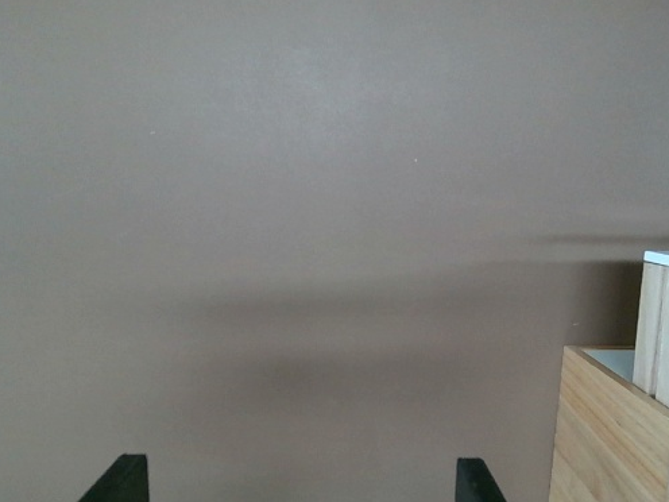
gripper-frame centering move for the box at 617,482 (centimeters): 26 right, 16 down
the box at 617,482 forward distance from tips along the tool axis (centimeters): 30
